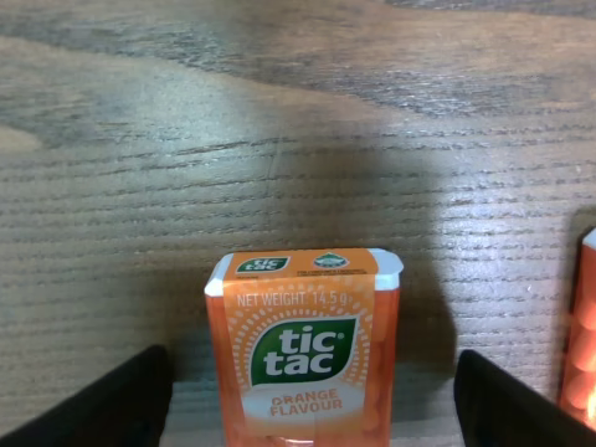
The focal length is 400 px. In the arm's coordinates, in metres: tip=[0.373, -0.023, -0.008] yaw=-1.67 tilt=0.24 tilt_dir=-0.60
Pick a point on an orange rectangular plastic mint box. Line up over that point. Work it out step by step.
Orange rectangular plastic mint box: at (303, 348)
Spot straight below the gripper: (305, 373)
Gap right in the picture: about 0.000 m
Gap up in the picture: about 0.015 m
Picture right, in the arm's axes = (cos(yaw), sin(yaw)) = (cos(-1.67), sin(-1.67)) = (-0.099, -0.995)
Picture up, in the arm's axes = (-sin(yaw), cos(yaw)) = (0.995, -0.099)
Move = gap right * picture right + gap up * picture up = 0.000 * (-0.099, -0.995) + 0.015 * (0.995, -0.099) = (0.015, -0.001) m
New position = tip + move = (0.373, -0.023) + (0.015, -0.001) = (0.388, -0.024) m
Length of the move = sqrt(0.015^2 + (-0.001)^2) = 0.015 m
Lined up already (within 0.02 m)? 0.015 < 0.02, so yes
